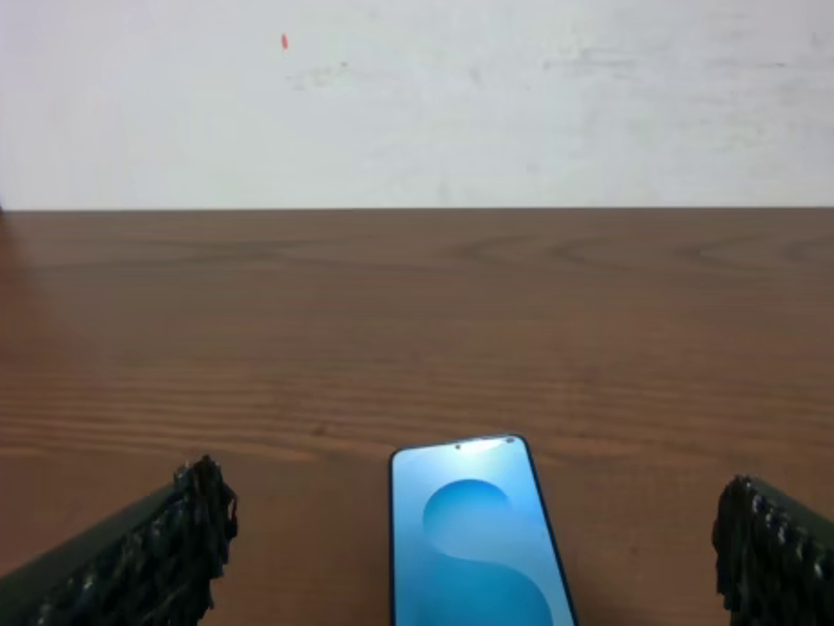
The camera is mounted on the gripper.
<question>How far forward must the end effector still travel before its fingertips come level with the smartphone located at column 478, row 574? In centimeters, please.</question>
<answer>11</answer>
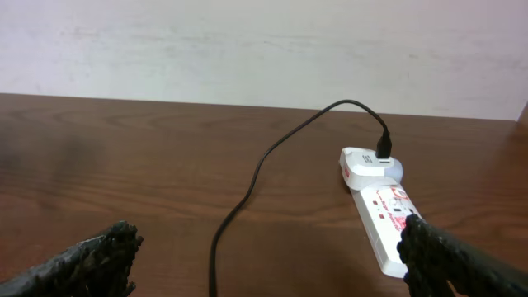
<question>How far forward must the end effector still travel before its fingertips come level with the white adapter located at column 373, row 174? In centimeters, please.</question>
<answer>22</answer>
